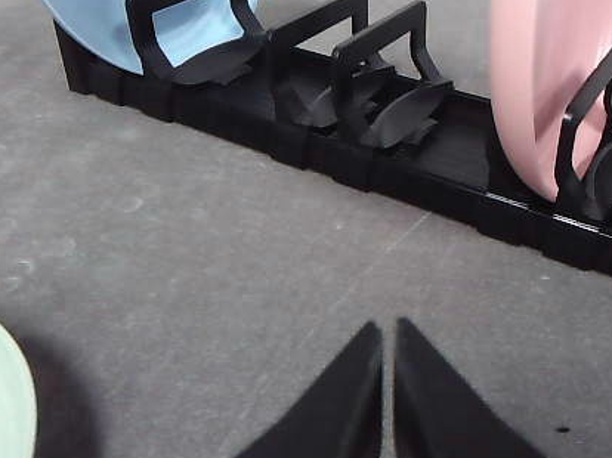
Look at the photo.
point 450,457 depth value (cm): 7.9
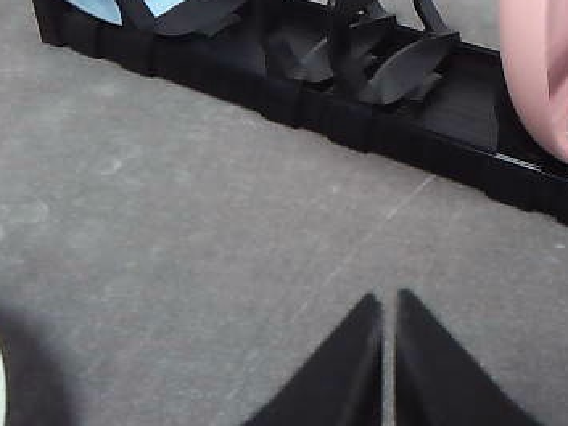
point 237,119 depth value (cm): 40.5
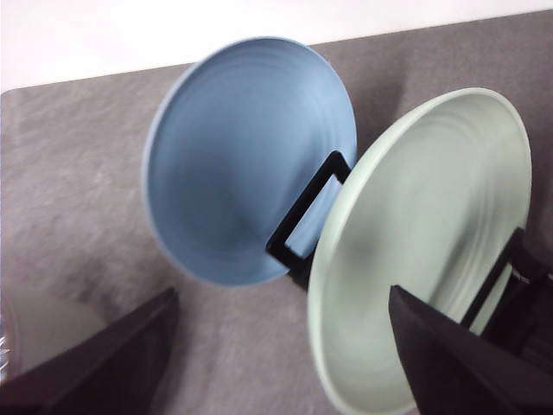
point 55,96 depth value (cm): 72.9
